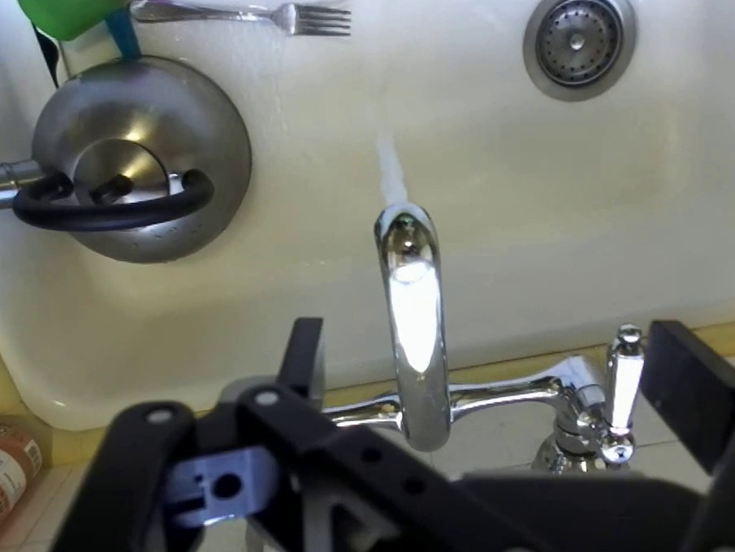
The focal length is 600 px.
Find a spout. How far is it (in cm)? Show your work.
Pixel: (406, 233)
Edge pixels: (391, 330), (443, 323)
Span in the image = √((443 - 391)² + (330 - 323)²) = 52 px
Physical span ≈ 2.5 cm
Depth = focal length · physical span / span in the image = 600 · 2.5 / 52 = 28.8 cm
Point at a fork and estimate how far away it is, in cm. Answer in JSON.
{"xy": [304, 20], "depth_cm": 56.5}
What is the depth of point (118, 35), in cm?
56.2
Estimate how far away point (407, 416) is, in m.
0.328
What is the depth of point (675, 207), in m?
0.629
